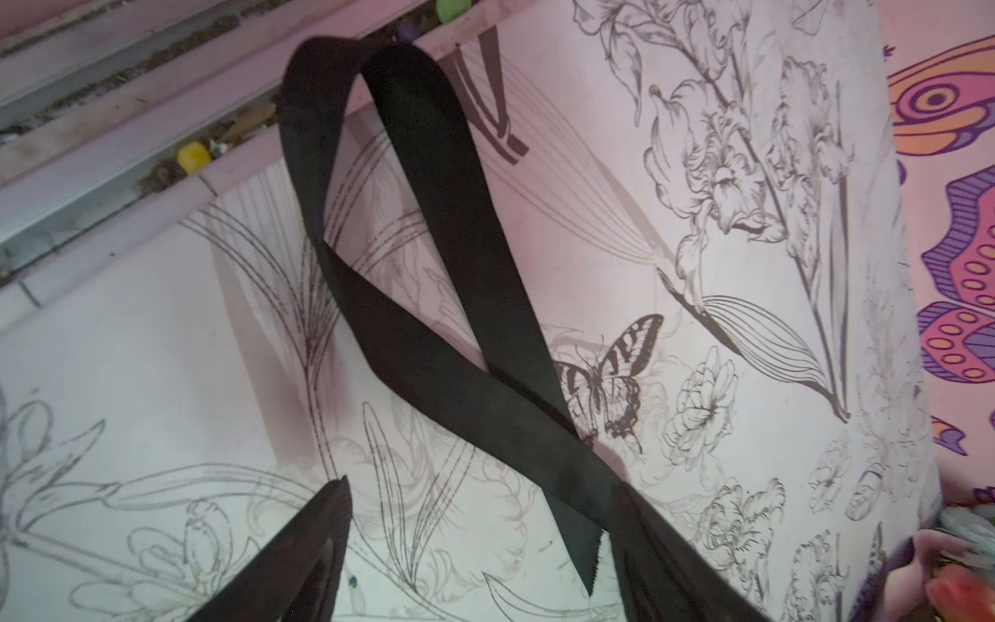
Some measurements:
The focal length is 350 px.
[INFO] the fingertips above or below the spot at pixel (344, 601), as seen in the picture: Above.
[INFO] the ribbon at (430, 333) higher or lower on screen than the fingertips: Higher.
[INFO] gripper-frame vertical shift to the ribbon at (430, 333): 24 mm up.
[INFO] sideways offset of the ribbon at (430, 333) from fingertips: 15 mm to the left.
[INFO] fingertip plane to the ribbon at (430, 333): 44 mm.
